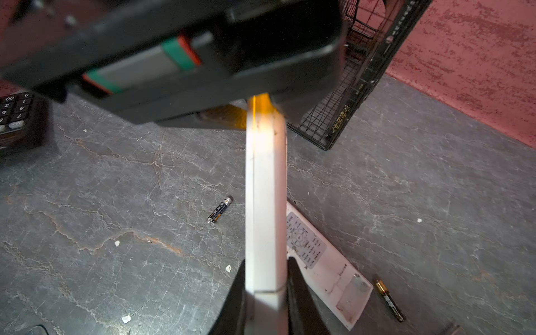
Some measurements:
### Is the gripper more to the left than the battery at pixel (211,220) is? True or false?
False.

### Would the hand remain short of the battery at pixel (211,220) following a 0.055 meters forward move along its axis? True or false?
True.

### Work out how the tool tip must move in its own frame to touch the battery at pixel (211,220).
Left by 0.069 meters, then down by 0.089 meters, then forward by 0.131 meters.

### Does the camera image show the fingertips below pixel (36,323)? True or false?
False.

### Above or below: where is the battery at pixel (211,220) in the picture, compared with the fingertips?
Above.

